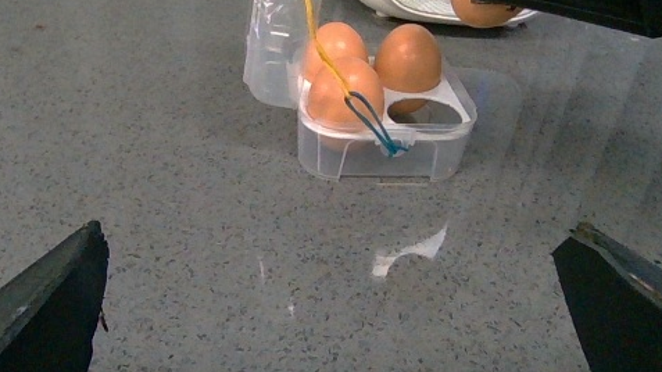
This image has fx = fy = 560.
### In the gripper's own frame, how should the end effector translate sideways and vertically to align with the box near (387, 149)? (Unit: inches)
right 1.9 inches / down 3.5 inches

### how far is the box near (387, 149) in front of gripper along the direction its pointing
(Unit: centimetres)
~17.4 centimetres

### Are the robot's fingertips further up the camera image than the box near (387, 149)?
no

